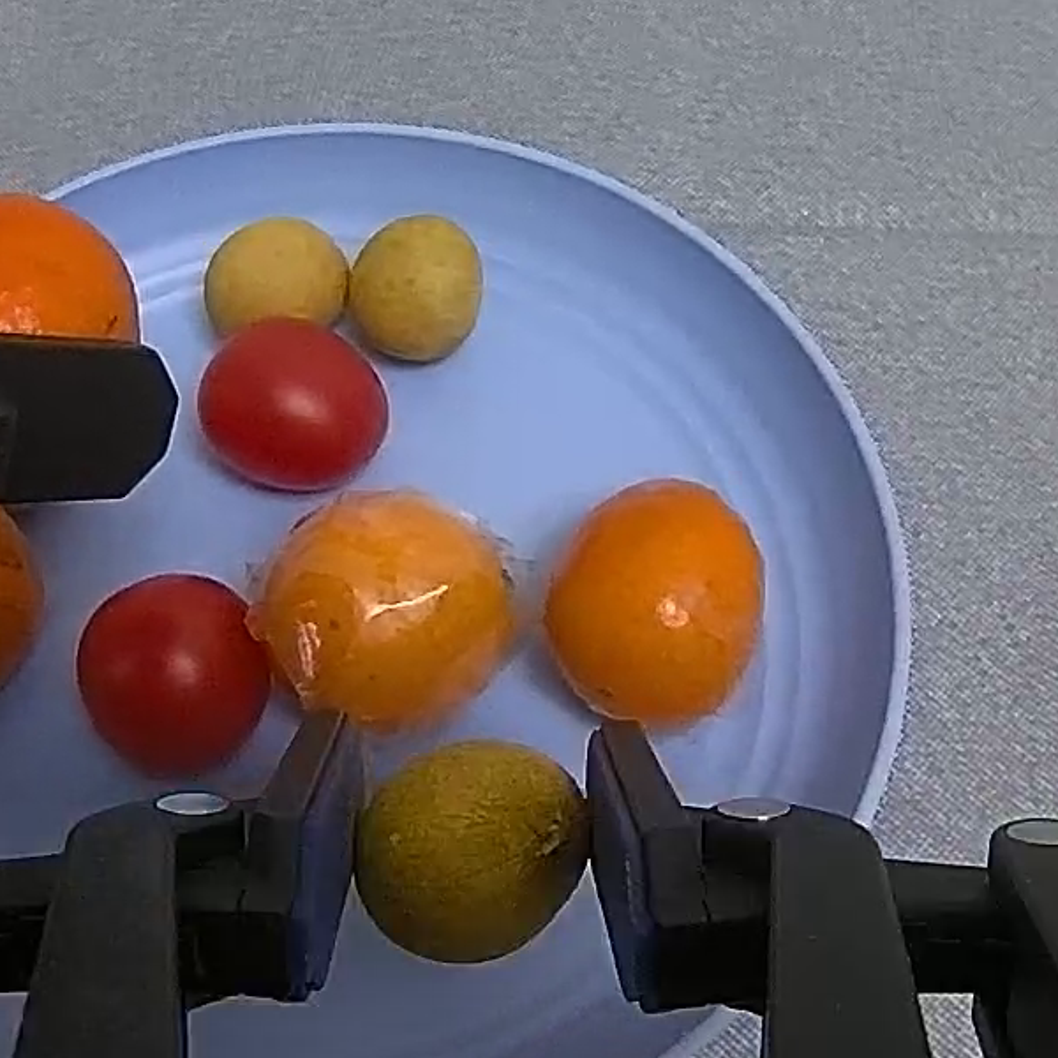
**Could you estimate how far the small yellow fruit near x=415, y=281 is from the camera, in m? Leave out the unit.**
0.25

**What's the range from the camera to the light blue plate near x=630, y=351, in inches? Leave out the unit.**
10

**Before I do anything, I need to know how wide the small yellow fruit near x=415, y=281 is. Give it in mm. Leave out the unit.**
25

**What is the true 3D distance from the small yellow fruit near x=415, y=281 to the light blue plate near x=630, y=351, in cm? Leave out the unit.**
4

